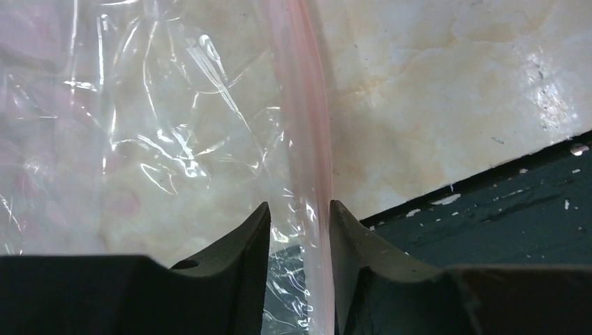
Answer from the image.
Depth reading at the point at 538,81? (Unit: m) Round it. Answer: 0.13 metres
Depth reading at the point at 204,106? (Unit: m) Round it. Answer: 0.18 metres
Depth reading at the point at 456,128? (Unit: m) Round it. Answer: 0.15 metres
